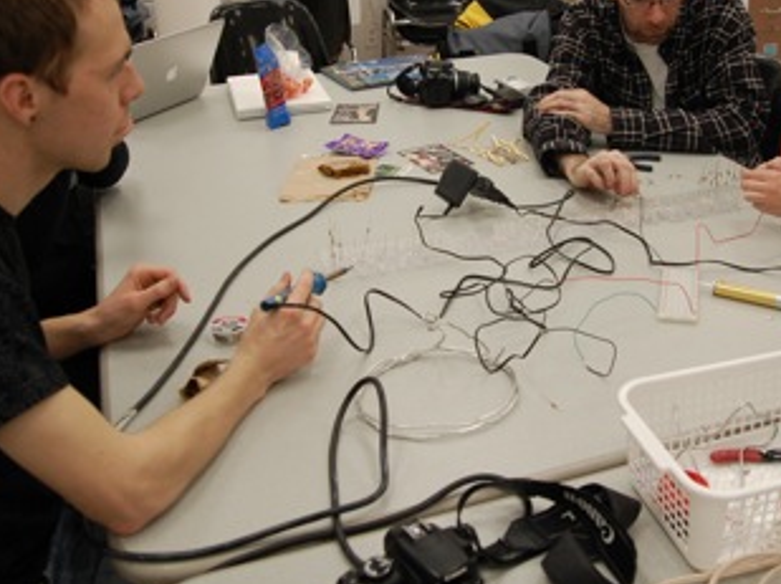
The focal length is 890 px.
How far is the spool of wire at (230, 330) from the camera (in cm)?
128.9
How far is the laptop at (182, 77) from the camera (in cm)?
228.5
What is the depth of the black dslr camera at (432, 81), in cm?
234.8
